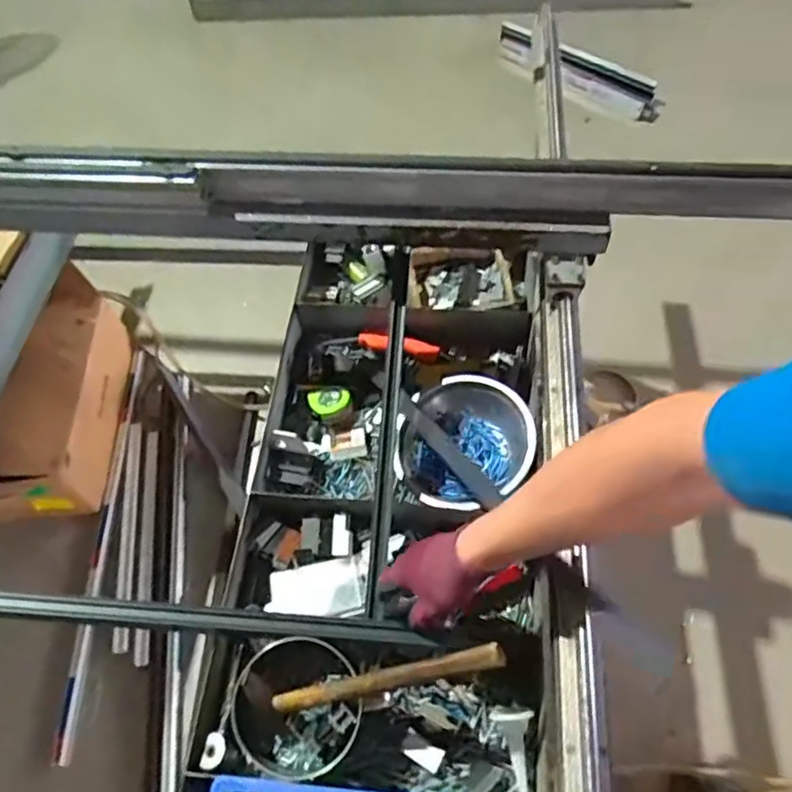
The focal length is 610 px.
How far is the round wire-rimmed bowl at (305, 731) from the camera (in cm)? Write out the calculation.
Edge pixels: (295, 636), (295, 782)
Actual span: about 16.9 cm
Span in the image = 782 - 636 = 146 px
Distance = focal length * actual span / span in the image = 610 * 16.9 / 146 = 70.6 cm
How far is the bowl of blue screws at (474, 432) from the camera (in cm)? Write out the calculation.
Edge pixels: (398, 441), (537, 441)
Actual span: about 20.6 cm
Span in the image = 537 - 398 = 139 px
Distance = focal length * actual span / span in the image = 610 * 20.6 / 139 = 90.4 cm
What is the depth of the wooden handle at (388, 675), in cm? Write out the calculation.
Edge pixels: (271, 707), (504, 652)
Actual span: about 25.9 cm
Span in the image = sqrt((504 - 271)^2 + (707 - 652)^2) = 239 px
Distance = focal length * actual span / span in the image = 610 * 25.9 / 239 = 66.1 cm
